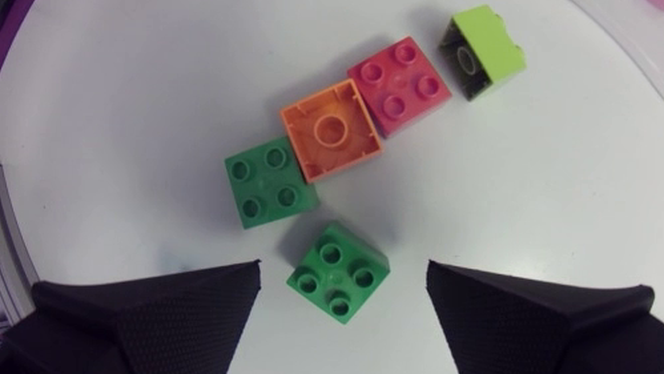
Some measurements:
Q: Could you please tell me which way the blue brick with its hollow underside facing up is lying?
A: That brick is orange, not blue.
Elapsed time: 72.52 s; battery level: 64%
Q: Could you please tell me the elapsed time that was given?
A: 72.52 s
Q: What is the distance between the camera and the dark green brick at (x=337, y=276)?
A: 0.118m.
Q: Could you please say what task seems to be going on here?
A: The gripper seems to be getting ready to pick up a toy building brick.
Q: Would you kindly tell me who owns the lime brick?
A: I'm sorry, but I can't tell who owns it from a photo.
